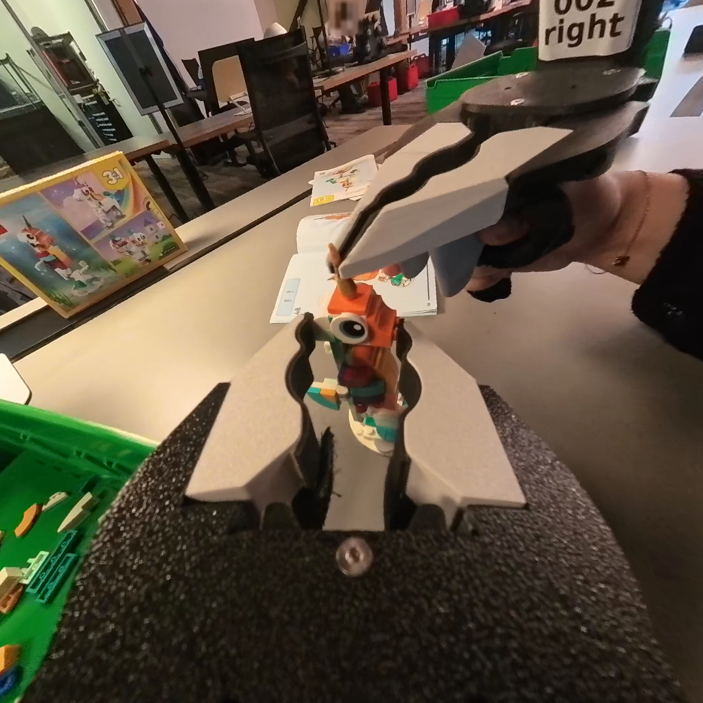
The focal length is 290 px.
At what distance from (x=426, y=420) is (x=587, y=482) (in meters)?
0.15

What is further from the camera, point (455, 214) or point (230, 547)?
point (455, 214)

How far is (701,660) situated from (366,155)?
77.5 cm

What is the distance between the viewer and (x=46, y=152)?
7.036 ft

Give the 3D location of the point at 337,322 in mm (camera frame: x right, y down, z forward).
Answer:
(-6, -12, 119)

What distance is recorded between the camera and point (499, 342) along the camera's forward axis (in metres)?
0.24

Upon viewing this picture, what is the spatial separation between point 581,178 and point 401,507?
178 mm

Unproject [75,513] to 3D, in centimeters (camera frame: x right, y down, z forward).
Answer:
(-18.5, 10.8, 19.7)

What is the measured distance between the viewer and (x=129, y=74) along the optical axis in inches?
58.81

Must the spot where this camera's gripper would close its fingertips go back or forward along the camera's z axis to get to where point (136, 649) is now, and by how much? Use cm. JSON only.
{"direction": "back", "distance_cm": 11.2}

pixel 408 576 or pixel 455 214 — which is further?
pixel 455 214

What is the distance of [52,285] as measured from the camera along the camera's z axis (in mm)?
381

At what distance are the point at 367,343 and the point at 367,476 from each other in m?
0.10

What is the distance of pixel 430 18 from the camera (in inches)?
133.38

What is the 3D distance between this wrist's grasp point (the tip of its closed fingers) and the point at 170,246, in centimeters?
45.1

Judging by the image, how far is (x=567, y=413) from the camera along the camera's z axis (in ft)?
0.63

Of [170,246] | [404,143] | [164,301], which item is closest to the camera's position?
[404,143]

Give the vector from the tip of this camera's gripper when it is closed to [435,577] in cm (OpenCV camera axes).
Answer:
(1.3, 5.1, -10.5)

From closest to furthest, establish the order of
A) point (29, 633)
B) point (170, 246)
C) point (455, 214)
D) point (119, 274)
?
point (455, 214) < point (29, 633) < point (119, 274) < point (170, 246)

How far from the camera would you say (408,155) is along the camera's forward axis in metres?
0.13

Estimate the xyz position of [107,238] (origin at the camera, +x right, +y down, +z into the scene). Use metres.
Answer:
(-0.335, -0.154, 0.404)

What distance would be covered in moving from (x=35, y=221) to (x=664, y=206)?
58.8 cm

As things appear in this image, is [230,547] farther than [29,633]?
No

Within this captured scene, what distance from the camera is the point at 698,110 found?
1.959ft

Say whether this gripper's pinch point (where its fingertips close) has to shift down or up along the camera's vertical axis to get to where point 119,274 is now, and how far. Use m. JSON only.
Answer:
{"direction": "up", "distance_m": 0.098}

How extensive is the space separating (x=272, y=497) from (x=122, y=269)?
50.4 cm

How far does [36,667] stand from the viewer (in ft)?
0.50
